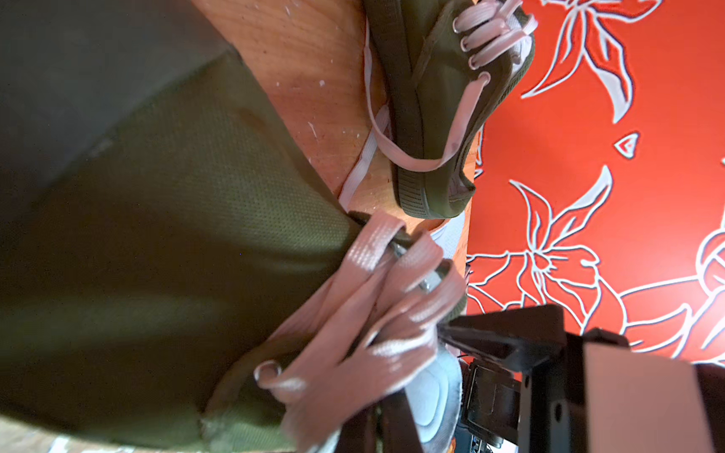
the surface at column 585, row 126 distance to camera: 518 mm
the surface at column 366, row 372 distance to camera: 89 mm
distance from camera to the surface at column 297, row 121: 157 mm
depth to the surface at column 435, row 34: 169 mm
